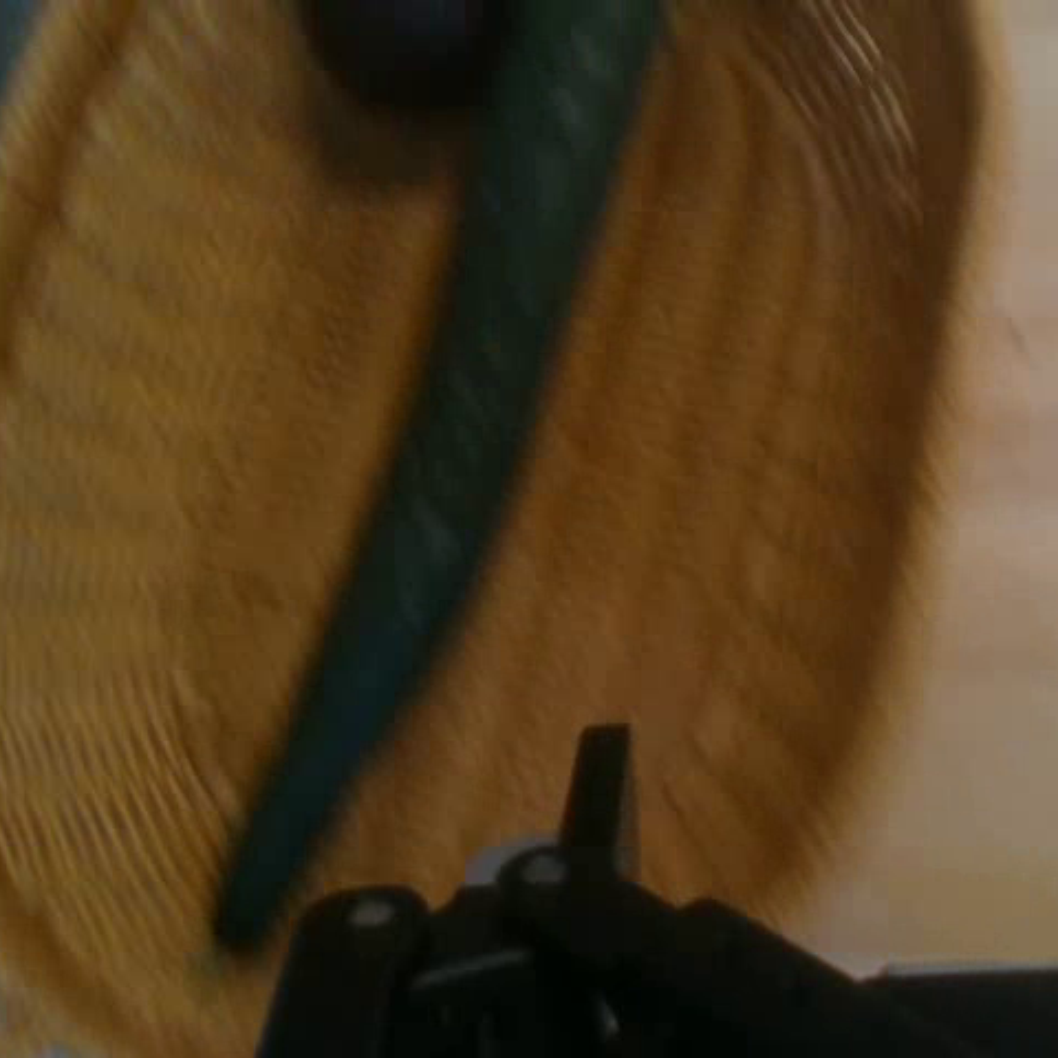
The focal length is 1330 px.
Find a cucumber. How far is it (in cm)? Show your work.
Location: (490, 419)
Edge pixels: (388, 455), (509, 496)
Span in the image = sqrt((509 - 388)^2 + (496 - 455)^2) = 128 px
True span ≈ 3.4 cm
Depth = focal length * true span / span in the image = 1330 * 3.4 / 128 = 35.3 cm
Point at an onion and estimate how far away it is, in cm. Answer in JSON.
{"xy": [391, 36], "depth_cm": 36.7}
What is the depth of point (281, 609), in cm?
38.1
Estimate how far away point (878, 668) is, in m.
0.353
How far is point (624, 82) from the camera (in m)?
0.362
